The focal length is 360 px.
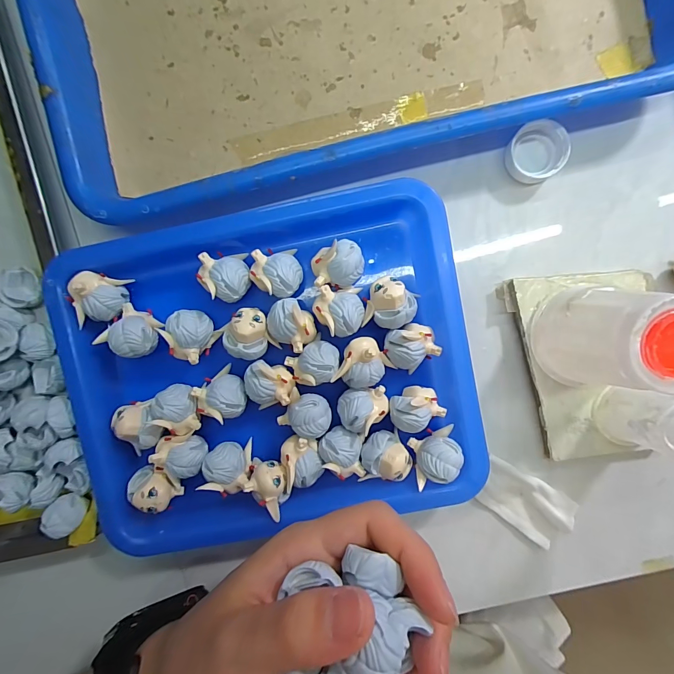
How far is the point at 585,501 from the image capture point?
0.216 m

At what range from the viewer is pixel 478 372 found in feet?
0.702

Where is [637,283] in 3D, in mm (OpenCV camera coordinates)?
(166, -30, 198)

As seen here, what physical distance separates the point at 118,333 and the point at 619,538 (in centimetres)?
31.5

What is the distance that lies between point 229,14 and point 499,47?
15.2 centimetres

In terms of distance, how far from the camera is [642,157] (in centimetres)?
20.2

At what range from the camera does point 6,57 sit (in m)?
0.198

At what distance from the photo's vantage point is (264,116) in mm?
206

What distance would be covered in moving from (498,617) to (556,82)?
0.413 meters

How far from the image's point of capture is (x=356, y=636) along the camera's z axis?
10.3 cm

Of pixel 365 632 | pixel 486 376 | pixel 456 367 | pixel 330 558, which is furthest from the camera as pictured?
pixel 486 376

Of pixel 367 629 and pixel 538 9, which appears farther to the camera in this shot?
pixel 538 9

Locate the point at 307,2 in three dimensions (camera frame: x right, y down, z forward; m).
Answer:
(-0.017, -0.186, 0.199)

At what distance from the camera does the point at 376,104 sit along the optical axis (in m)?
0.203

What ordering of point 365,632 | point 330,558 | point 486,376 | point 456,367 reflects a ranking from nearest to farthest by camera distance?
1. point 365,632
2. point 330,558
3. point 456,367
4. point 486,376

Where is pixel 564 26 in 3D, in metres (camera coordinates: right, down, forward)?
(0.124, -0.170, 0.196)

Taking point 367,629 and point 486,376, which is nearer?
point 367,629

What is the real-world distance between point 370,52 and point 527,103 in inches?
3.56

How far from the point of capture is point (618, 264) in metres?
0.207

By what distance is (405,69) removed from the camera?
7.91 inches

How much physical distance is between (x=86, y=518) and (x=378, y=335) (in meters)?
0.201

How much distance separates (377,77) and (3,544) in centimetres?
35.4
